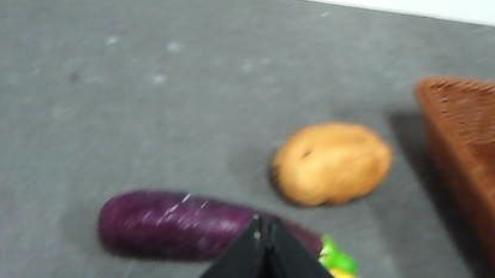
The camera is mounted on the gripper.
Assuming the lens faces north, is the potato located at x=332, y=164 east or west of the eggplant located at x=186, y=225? east
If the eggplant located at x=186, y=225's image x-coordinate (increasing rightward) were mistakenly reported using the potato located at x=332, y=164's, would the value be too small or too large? too large
